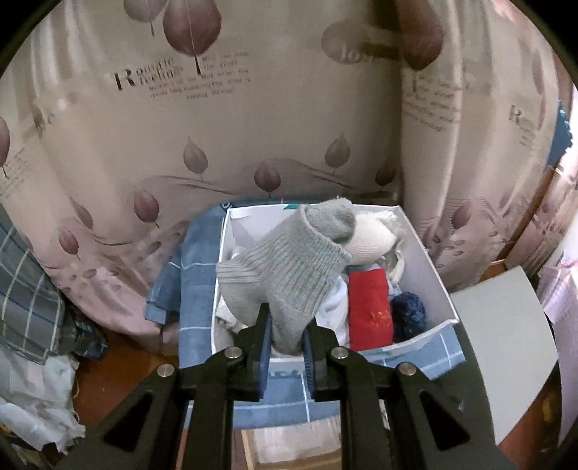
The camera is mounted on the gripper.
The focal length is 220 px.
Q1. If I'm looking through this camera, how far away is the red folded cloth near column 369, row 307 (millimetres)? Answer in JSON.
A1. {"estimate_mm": 277}

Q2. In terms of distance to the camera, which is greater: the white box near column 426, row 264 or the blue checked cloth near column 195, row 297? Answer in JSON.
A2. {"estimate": "blue checked cloth"}

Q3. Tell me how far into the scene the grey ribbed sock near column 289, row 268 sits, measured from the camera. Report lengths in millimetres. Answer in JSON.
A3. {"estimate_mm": 111}

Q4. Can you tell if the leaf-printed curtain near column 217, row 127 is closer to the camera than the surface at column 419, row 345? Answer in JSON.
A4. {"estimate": false}

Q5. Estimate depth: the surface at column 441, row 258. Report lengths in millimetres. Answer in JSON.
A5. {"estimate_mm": 525}

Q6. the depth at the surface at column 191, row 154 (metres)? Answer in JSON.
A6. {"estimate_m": 0.389}

